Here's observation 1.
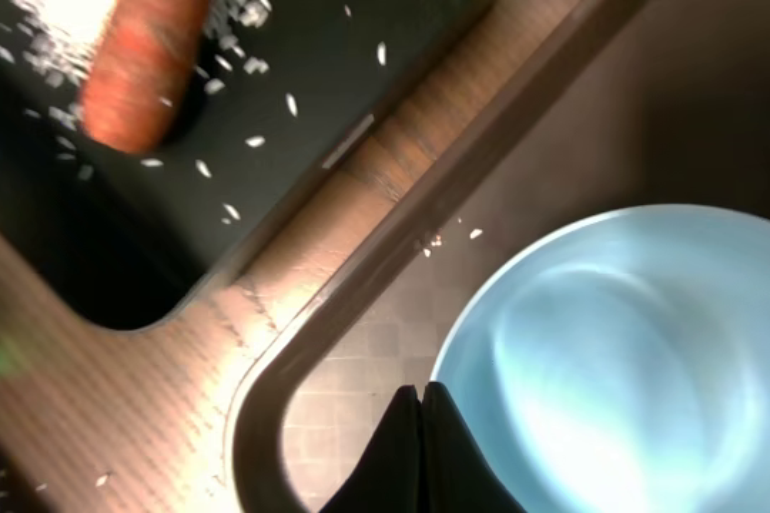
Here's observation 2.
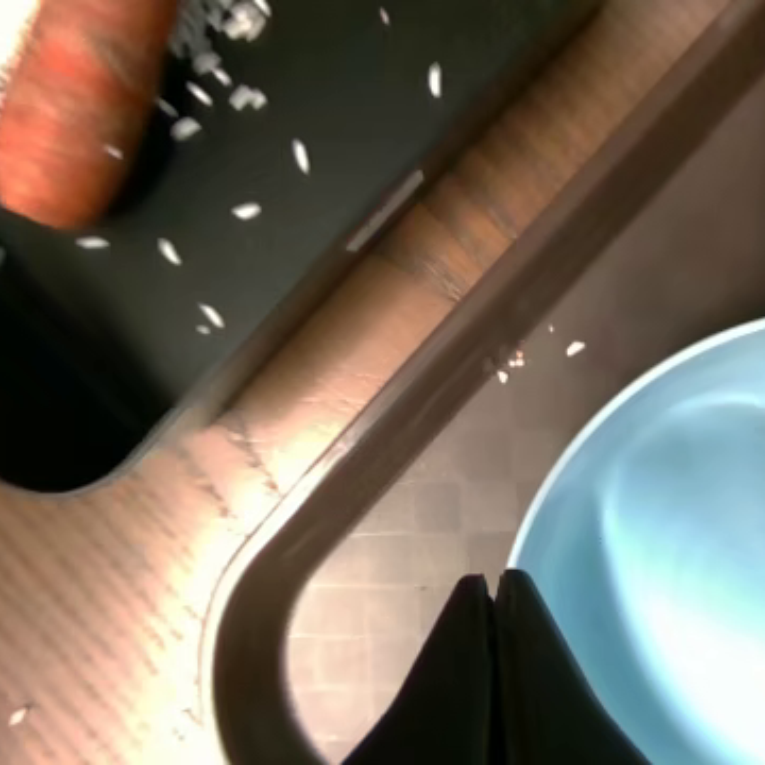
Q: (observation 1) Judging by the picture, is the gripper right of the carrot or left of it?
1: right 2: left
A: 1: right
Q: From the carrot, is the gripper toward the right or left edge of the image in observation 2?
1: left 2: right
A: 2: right
